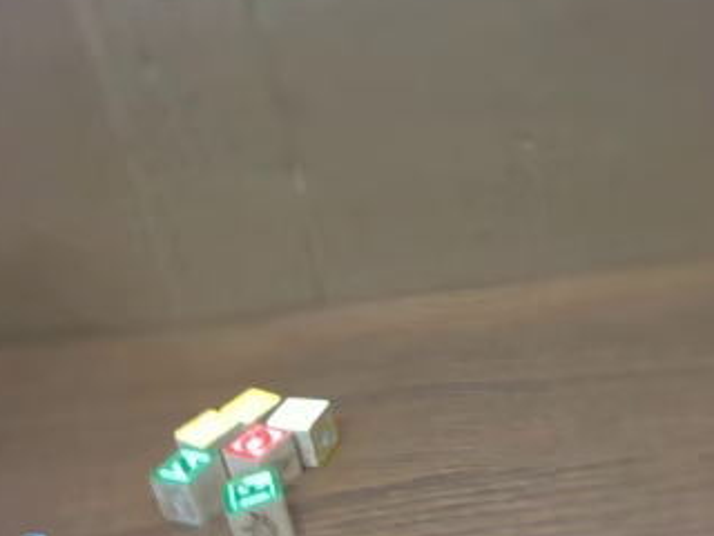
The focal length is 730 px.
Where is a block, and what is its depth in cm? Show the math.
Position in the image: (257, 505)
Edge pixels: (231, 522), (286, 503)
Apparent size = sqrt((286 - 231)^2 + (522 - 503)^2) = 58 px
True size ≈ 2.9 cm
Distance from the camera = focal length * true size / apparent size = 730 * 2.9 / 58 = 36.5 cm
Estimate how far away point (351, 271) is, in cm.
63.8
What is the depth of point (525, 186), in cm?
58.9
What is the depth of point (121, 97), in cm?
59.7
